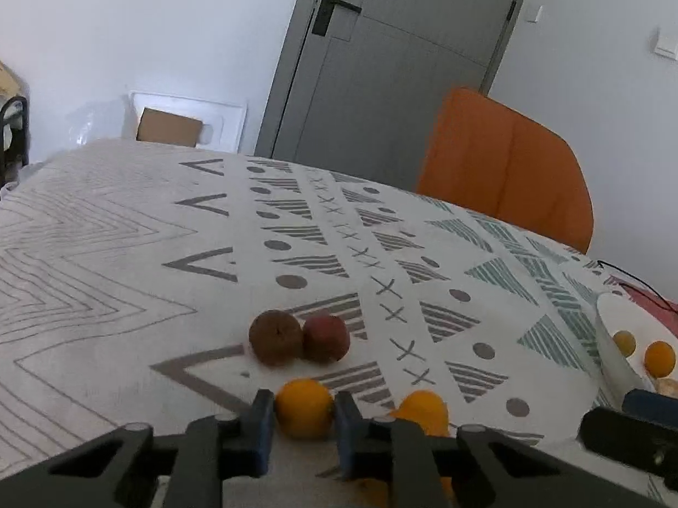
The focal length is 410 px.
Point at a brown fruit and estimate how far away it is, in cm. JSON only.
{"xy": [275, 336], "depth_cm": 18.7}
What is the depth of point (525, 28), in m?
1.224
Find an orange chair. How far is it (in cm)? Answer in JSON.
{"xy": [508, 169], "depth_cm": 73.8}
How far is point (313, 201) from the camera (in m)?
0.356
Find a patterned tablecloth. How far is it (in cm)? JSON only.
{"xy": [91, 268], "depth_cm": 20.8}
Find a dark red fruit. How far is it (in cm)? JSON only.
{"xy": [326, 337], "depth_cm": 19.7}
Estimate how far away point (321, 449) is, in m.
0.160
